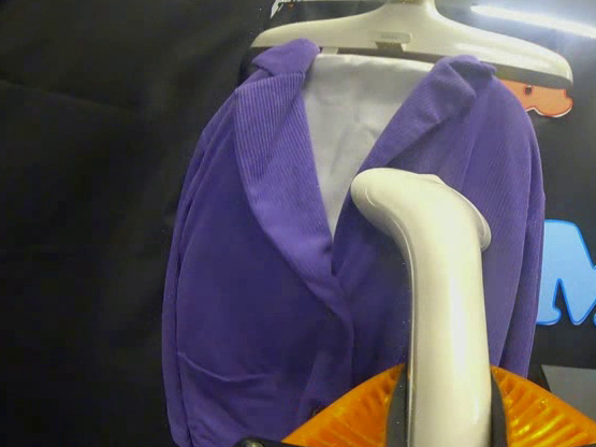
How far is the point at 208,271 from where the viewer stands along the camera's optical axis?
340 mm

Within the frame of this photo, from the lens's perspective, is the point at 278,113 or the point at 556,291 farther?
the point at 556,291

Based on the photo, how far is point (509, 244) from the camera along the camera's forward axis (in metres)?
0.241

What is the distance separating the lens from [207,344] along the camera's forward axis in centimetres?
33.8

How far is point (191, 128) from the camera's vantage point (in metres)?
0.955

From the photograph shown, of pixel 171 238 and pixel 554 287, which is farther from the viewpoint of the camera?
pixel 171 238

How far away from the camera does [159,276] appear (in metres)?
0.856

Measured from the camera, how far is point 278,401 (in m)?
0.304

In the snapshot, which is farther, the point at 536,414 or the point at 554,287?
the point at 554,287

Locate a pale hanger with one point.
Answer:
(415, 34)

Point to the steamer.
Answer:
(441, 329)

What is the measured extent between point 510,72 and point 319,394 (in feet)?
1.285

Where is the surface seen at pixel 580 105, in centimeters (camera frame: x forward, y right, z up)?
(66.6, 72.0, 38.0)

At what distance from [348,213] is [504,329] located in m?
0.172

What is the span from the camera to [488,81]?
0.259 metres

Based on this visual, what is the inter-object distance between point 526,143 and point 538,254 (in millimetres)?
115

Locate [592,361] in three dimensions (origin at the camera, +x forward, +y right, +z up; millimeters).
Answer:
(582, 677, -422)

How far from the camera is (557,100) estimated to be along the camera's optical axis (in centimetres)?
69.7

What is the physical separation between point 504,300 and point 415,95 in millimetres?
213

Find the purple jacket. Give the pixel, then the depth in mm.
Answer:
[263, 277], 309 mm
